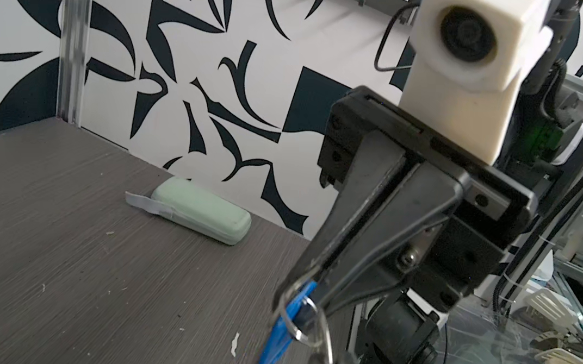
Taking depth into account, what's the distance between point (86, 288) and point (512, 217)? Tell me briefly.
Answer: ~527 mm
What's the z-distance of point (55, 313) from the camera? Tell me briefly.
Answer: Somewhere near 476 mm.
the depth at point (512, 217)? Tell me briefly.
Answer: Around 148 mm.
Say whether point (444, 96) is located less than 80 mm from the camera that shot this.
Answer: no
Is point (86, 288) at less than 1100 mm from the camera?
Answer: yes
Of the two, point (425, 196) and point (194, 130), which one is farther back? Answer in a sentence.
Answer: The more distant is point (194, 130).
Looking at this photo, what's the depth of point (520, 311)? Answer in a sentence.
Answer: The camera is 734 mm from point (520, 311).
